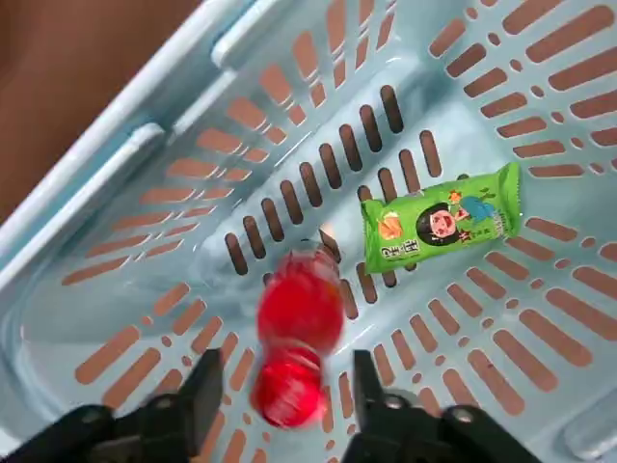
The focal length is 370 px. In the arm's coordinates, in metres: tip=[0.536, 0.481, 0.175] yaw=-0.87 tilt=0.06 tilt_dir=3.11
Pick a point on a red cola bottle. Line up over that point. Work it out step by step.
Red cola bottle: pixel (296, 324)
Spot straight below the gripper: (289, 363)
Offset right in the picture ≈ 0.000 m
Offset up in the picture ≈ 0.000 m
Picture right, in the arm's axes = (cos(yaw), sin(yaw)) = (cos(-0.87), sin(-0.87)) = (0.645, -0.764)
Picture up, in the arm's axes = (-sin(yaw), cos(yaw)) = (0.764, 0.645)
Move = offset right · picture right + offset up · picture up = 0.000 · (0.645, -0.764) + 0.000 · (0.764, 0.645) = (0.000, 0.000) m
Target = tip + move = (0.536, 0.481) + (0.000, 0.000) = (0.536, 0.481) m
Length of the move = √(0.000² + 0.000²) = 0.000 m
Lined up to begin with (within 0.02 m)? 0.000 < 0.02, so yes
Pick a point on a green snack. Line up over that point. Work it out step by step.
Green snack: pixel (442, 221)
Spot straight below the gripper: (289, 363)
Offset right in the picture ≈ 0.102 m
Offset up in the picture ≈ 0.041 m
Picture right, in the arm's axes = (cos(yaw), sin(yaw)) = (cos(-0.87), sin(-0.87)) = (0.645, -0.764)
Picture up, in the arm's axes = (-sin(yaw), cos(yaw)) = (0.764, 0.645)
Move = offset right · picture right + offset up · picture up = 0.102 · (0.645, -0.764) + 0.041 · (0.764, 0.645) = (0.097, -0.051) m
Target = tip + move = (0.536, 0.481) + (0.097, -0.051) = (0.633, 0.430) m
Length of the move = √(0.097² + (-0.051)²) = 0.110 m
Lined up to begin with (within 0.02 m)? 0.110 ≥ 0.02, so no
